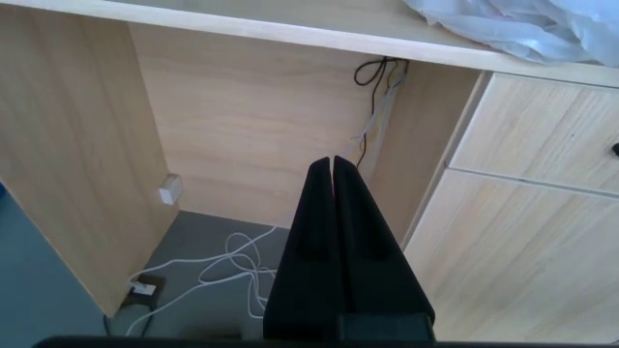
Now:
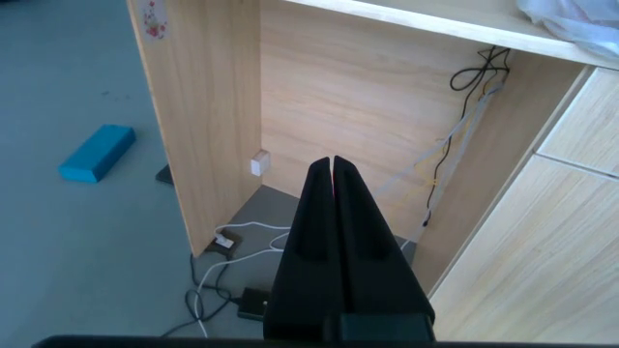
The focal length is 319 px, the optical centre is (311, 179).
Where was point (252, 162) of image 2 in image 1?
[161, 191]
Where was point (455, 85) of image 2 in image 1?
[359, 80]
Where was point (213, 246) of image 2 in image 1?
[131, 297]
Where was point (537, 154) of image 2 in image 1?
[449, 168]
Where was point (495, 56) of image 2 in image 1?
hidden
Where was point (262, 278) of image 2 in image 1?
[196, 322]
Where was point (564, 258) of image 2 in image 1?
[491, 260]
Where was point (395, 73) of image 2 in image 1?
[297, 75]
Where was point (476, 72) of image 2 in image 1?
[377, 65]
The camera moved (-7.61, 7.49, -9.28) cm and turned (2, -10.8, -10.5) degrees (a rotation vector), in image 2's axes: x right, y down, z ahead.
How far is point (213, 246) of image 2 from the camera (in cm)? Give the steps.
Match in image 1: (131, 297)
Lens distortion: small
Without the rotation = (131, 297) rotated by (-2, 10.8, 10.5) degrees = (184, 272)
Parallax in x = 184 - 213 = -29 px
Pixels from centre = 184 - 311 = -127 px
Depth = (focal length · move right - pixels from centre · move ahead) / parallax = (319 · (-7.61) - (-127) · (-9.28)) / (-29) = (-2427.59 - 1178.56) / (-29) = -3606.15 / (-29) = 124.4 cm
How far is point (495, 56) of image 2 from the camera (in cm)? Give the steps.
Match in image 1: hidden, so can't triangulate
Estimated depth ≈ 82.5 cm
